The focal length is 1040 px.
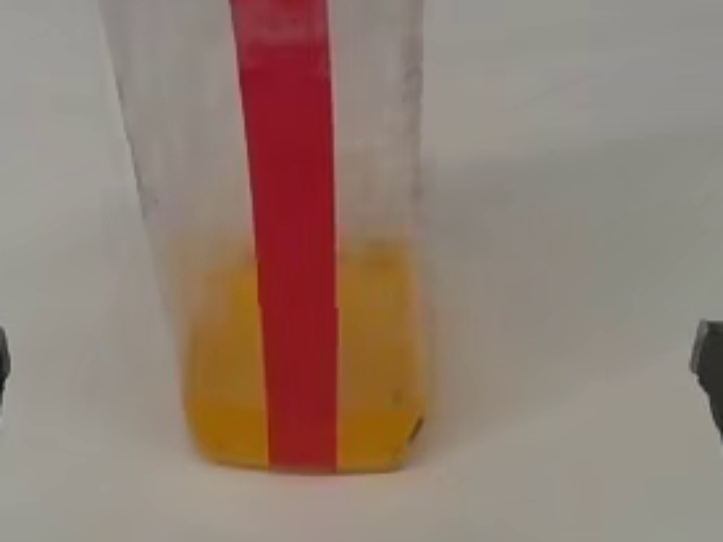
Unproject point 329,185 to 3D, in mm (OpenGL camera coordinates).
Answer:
(-5, 13, -160)

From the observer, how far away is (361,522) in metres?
0.176

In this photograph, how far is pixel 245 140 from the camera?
0.155 meters

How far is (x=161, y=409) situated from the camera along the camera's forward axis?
0.198 meters

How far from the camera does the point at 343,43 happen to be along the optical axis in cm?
14.9

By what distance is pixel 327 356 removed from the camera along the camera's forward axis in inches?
6.89

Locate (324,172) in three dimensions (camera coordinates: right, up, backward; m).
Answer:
(-0.006, 0.015, -0.159)

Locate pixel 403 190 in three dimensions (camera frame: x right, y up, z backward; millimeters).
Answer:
(7, 13, -168)

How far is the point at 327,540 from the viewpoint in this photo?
0.569 feet

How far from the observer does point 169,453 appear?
18.9cm

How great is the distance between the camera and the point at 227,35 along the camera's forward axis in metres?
0.147

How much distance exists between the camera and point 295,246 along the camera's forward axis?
0.541 feet
